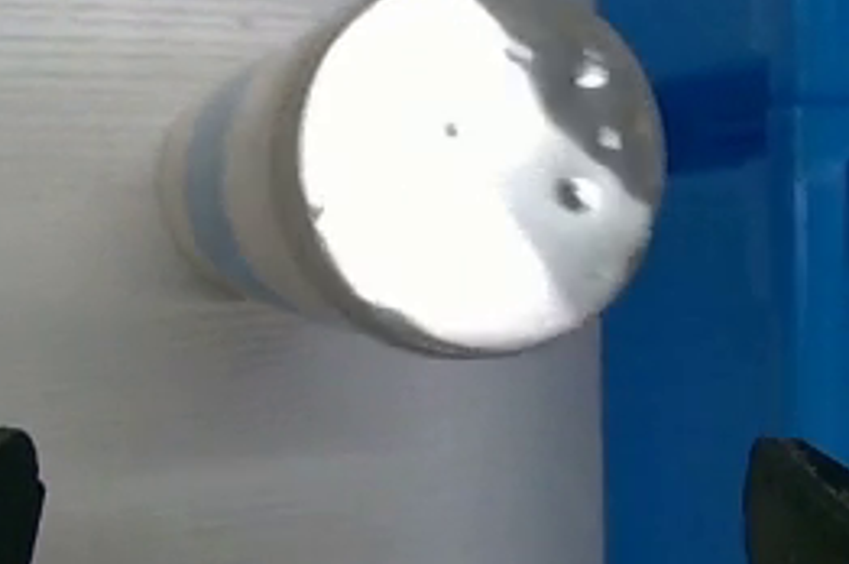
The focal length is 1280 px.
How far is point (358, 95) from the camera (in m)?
0.181
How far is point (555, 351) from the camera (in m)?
0.353
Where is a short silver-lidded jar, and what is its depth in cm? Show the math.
Location: (435, 176)
Opposite edges: (332, 26), (524, 349)
Apparent size = sqrt((524 - 332)^2 + (349 - 26)^2) = 376 px
Physical size ≈ 5.4 cm
Depth = focal length * physical size / apparent size = 1280 * 5.4 / 376 = 18.4 cm
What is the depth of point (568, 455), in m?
0.357
